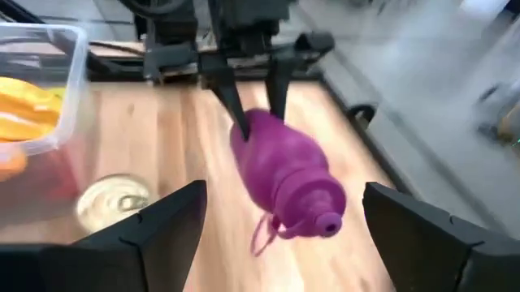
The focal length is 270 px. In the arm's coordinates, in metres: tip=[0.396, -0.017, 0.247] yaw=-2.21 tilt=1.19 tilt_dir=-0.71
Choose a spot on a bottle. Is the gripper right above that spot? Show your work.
Bottle: pixel (283, 175)
Going straight down, the gripper lands: below the picture
Offset right in the picture ≈ 0.017 m
Offset up in the picture ≈ 0.060 m
Picture right, in the arm's axes = (cos(yaw), sin(yaw)) = (cos(-2.21), sin(-2.21)) = (-0.597, -0.803)
Picture up, in the arm's axes = (-sin(yaw), cos(yaw)) = (0.803, -0.597)
Move = offset right × picture right + offset up × picture up = 0.017 × (-0.597, -0.803) + 0.060 × (0.803, -0.597) = (0.038, -0.049) m
Goal = tip + move = (0.396, -0.017) + (0.038, -0.049) = (0.434, -0.066) m
Length of the move = √(0.038² + (-0.049)²) = 0.062 m
Lined up (within 0.02 m)? 0.062 ≥ 0.02, so no
